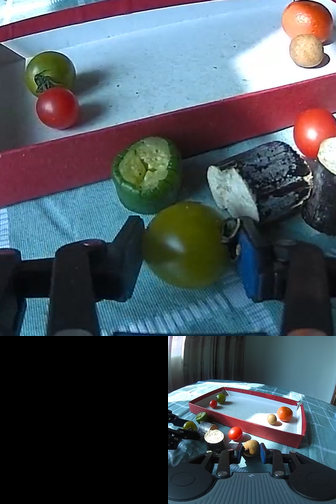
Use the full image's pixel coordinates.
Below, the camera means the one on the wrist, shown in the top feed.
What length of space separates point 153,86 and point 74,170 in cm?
10.5

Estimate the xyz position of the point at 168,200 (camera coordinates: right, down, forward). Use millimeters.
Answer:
(0, 14, 177)

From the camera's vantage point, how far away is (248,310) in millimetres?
140

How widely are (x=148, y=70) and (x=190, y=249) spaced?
183 mm

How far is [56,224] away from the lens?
0.19m

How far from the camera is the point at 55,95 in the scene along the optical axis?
0.23 metres

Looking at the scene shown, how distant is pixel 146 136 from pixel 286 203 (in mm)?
73

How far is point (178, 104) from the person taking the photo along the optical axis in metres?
0.25

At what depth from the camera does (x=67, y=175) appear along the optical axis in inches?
7.59

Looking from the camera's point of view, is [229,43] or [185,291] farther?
[229,43]

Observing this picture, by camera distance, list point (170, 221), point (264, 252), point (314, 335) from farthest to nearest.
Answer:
point (170, 221) > point (264, 252) > point (314, 335)

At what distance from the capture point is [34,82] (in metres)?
0.25

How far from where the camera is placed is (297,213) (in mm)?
173

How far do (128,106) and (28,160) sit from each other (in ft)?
0.30

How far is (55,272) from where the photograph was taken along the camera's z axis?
0.303ft

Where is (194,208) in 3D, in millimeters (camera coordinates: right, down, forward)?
(10, 15, 146)

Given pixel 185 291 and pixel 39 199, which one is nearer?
pixel 185 291

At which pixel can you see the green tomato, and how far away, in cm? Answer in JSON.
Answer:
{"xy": [185, 244], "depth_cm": 13.7}
